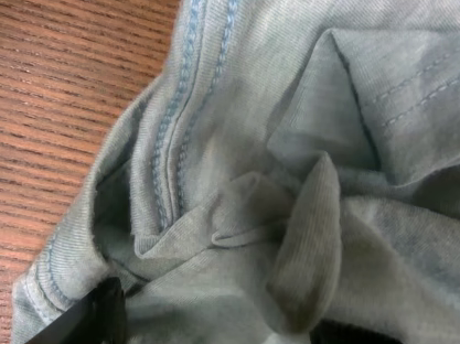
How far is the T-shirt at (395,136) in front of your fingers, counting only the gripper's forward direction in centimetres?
0.6
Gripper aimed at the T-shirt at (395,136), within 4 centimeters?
no
